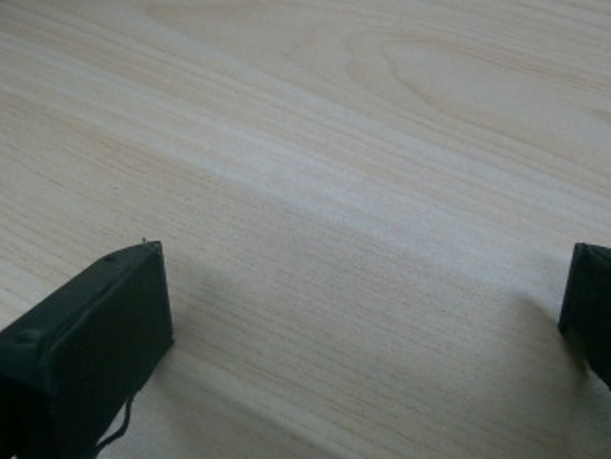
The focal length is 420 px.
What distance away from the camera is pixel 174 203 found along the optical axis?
0.379 ft

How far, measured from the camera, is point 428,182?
114 mm

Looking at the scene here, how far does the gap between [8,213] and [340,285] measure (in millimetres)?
93

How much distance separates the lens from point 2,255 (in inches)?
4.36

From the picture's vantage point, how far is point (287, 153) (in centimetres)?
12.1

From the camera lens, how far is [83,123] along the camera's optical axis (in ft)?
0.428

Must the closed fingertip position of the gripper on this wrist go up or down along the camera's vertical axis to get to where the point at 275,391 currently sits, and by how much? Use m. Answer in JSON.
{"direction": "down", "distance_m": 0.029}

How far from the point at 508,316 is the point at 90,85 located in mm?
142

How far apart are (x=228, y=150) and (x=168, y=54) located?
0.156ft

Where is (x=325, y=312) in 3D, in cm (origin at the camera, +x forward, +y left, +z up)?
(9.9, -0.5, -2.0)

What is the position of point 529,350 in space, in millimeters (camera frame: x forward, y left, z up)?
(92, -52, -28)

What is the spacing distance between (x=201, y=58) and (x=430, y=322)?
0.112 metres

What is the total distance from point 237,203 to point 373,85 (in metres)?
0.059

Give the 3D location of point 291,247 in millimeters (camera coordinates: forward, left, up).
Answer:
(107, 3, -5)

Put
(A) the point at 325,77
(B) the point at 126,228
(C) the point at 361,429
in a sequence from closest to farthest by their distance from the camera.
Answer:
1. (C) the point at 361,429
2. (B) the point at 126,228
3. (A) the point at 325,77

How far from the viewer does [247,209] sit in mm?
113

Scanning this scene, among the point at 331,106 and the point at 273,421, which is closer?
the point at 273,421

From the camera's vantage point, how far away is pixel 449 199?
0.112 meters

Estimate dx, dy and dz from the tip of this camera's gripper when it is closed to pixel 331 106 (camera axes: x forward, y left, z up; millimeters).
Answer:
(17, 7, 45)

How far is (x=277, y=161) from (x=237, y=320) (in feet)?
0.153

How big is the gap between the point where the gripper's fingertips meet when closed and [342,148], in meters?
0.032

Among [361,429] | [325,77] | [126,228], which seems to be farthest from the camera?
[325,77]

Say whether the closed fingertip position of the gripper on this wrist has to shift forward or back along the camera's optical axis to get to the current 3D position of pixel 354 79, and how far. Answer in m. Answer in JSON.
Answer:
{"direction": "forward", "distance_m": 0.022}

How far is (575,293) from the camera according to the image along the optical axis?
79mm

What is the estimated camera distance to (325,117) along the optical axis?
0.127 m

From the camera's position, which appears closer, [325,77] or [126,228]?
[126,228]

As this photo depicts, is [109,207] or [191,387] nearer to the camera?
[191,387]
